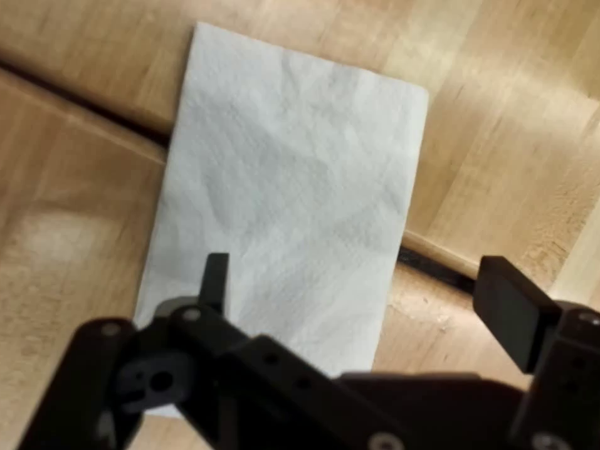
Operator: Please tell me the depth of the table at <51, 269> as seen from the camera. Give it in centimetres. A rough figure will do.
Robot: Around 16 centimetres
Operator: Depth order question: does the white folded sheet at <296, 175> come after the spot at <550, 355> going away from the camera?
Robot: Yes
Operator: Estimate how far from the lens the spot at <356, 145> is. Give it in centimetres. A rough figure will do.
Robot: Around 17 centimetres
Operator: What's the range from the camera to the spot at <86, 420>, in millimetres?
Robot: Around 78 millimetres
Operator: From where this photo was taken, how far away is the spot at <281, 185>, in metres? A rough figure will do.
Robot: Around 0.17 metres
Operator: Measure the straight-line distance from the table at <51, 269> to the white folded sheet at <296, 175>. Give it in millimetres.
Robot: Around 94 millimetres
